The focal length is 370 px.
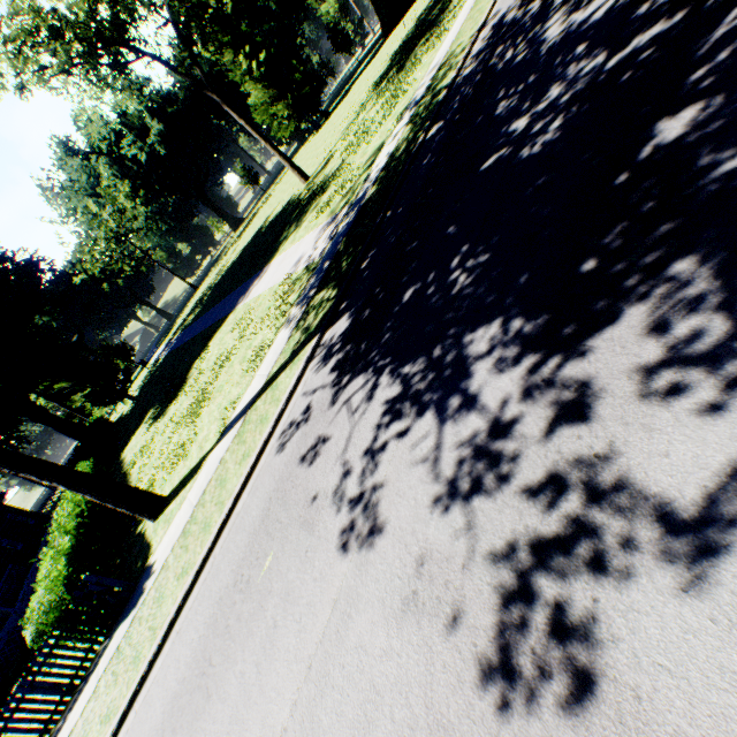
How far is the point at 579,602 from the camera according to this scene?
2.82 meters

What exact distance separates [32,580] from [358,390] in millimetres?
24393

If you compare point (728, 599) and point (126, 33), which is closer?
point (728, 599)

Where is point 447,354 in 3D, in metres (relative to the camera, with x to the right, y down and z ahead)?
(1.18, -0.22, 5.52)

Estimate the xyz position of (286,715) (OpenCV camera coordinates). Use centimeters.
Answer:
(-94, 398, 423)

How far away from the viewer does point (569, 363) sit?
395 centimetres

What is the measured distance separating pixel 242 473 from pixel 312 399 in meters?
2.46

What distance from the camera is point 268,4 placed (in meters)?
44.0

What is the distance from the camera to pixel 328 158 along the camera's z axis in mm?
28047

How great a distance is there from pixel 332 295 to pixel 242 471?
522cm

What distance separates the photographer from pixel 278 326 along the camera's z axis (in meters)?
13.4

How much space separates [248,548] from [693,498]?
261 inches

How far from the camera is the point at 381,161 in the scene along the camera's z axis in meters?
14.5

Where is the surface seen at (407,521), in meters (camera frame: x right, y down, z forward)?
(0.46, 1.84, 4.43)

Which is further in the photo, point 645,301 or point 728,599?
point 645,301

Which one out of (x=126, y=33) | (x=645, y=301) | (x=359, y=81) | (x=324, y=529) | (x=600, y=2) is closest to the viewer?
(x=645, y=301)

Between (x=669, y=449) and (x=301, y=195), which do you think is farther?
(x=301, y=195)

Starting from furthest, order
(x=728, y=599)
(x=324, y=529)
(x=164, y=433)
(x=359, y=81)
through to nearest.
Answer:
(x=359, y=81) > (x=164, y=433) > (x=324, y=529) > (x=728, y=599)

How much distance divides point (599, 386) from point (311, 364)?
22.2 feet

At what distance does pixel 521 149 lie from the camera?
7.14m

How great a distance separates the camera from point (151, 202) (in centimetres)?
6644

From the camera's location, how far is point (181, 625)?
281 inches

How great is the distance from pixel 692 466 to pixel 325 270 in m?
11.1
